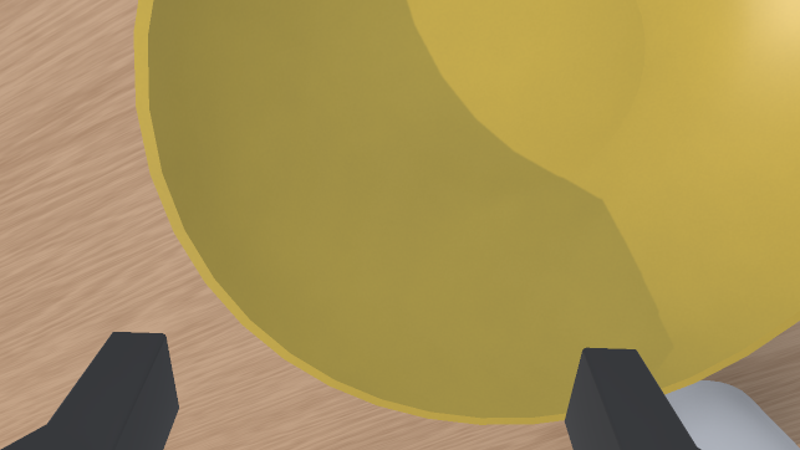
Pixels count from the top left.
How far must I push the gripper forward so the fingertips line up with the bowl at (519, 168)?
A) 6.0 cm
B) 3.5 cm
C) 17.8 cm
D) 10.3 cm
D)

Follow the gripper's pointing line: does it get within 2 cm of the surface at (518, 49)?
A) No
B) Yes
A)

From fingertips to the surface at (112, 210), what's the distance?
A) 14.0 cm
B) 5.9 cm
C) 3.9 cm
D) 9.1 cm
A)

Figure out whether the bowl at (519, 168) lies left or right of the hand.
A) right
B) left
A)

